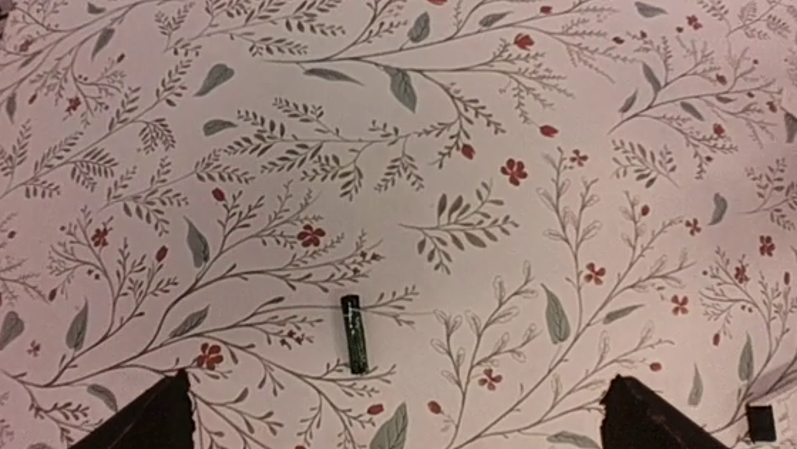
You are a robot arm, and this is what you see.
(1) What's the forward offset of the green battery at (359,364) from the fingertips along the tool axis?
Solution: About 10.6 cm
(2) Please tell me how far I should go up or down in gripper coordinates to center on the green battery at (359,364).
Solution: 10.7 cm down
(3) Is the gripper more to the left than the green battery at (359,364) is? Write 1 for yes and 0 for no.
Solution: 0
